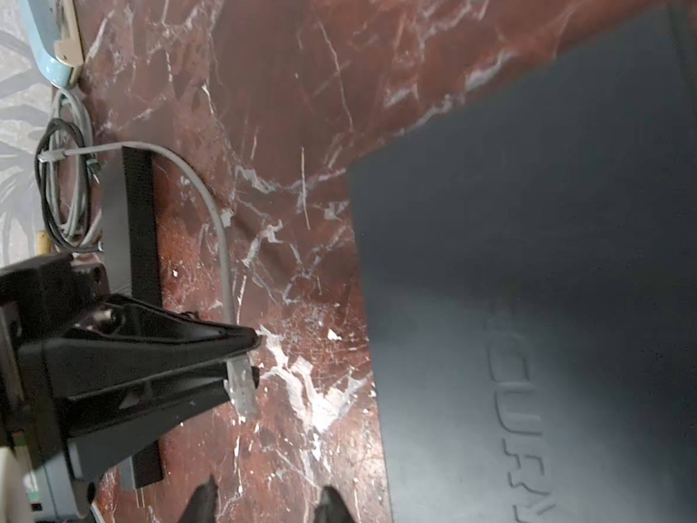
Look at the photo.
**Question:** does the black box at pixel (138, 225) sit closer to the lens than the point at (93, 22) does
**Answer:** Yep

